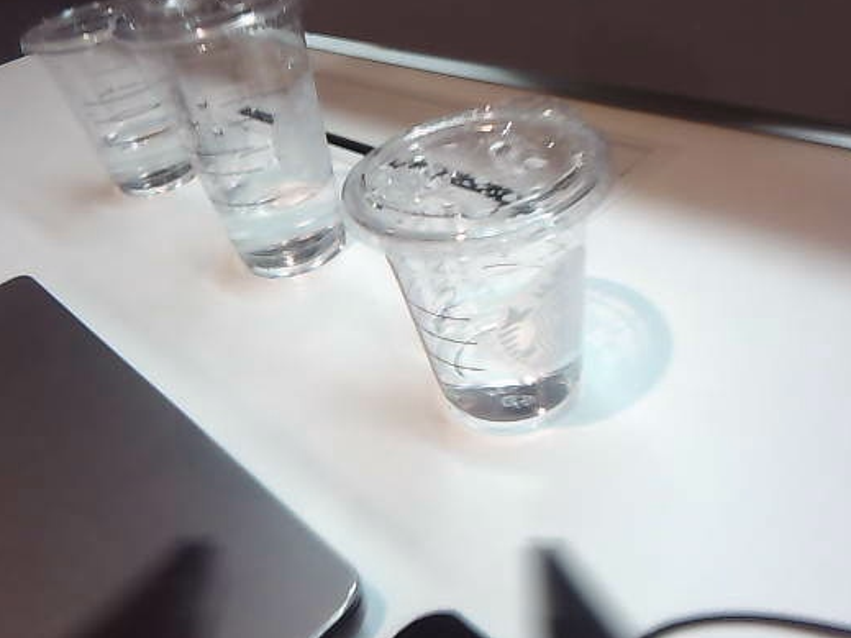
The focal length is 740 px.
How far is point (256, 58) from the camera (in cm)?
36.0
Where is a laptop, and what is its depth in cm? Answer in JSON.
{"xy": [94, 537], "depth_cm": 27.4}
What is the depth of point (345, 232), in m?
0.46
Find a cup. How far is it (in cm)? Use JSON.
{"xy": [476, 200], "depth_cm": 25.0}
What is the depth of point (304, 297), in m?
0.41
